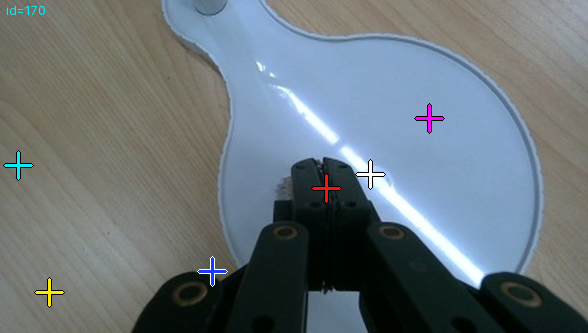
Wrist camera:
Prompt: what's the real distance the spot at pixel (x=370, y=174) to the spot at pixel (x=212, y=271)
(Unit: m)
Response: 0.106

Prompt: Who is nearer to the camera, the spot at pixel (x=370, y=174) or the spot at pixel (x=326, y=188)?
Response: spot at pixel (x=326, y=188)

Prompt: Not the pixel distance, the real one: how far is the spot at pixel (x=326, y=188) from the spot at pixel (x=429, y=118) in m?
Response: 0.095

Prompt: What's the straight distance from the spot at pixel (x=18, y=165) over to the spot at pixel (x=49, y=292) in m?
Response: 0.083

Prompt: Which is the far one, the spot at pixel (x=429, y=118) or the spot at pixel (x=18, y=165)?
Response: spot at pixel (x=18, y=165)

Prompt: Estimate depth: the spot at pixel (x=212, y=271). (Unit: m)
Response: 0.176

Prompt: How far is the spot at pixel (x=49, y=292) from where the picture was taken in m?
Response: 0.183

